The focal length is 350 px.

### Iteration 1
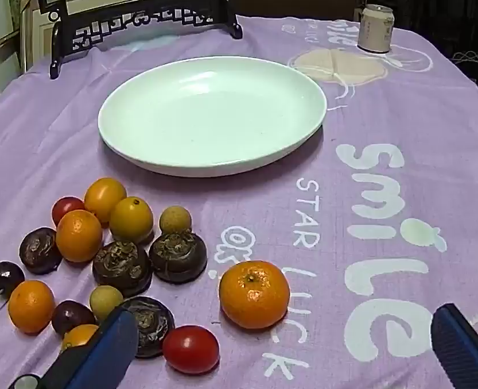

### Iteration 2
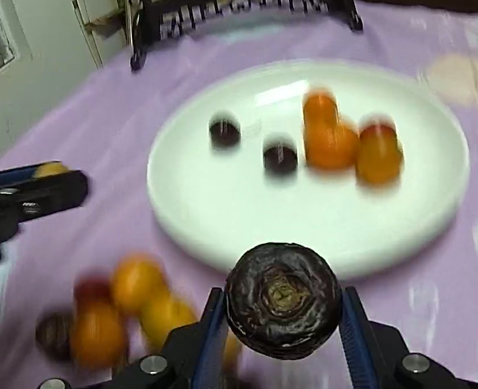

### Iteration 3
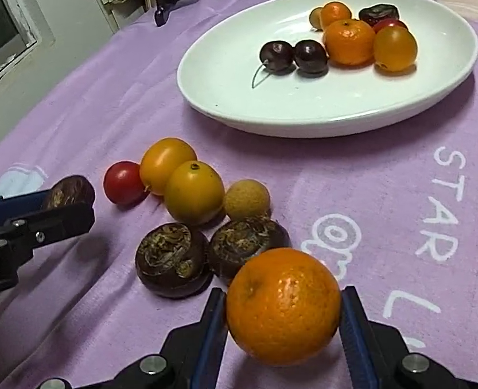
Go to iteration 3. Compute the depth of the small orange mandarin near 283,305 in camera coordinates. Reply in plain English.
Looks like 100 millimetres.
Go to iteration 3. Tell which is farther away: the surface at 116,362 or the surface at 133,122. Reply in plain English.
It's the surface at 133,122.
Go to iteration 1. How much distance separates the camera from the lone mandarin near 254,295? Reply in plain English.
Roughly 205 millimetres.
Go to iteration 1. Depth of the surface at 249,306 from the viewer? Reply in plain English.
About 203 millimetres.
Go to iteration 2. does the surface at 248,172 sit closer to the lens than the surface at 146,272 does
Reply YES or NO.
NO
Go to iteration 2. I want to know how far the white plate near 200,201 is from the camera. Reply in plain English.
277 millimetres or so.
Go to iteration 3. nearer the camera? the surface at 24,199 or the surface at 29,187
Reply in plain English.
I'd say the surface at 24,199.
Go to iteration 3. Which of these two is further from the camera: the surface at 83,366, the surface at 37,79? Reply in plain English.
The surface at 37,79 is further away.
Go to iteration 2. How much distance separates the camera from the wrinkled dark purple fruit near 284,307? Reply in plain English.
The wrinkled dark purple fruit near 284,307 sits about 106 millimetres away.
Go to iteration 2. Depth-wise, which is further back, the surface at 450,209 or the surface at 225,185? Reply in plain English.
The surface at 225,185 lies farther out.
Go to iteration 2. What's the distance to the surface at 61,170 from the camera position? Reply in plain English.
Depth: 168 millimetres.
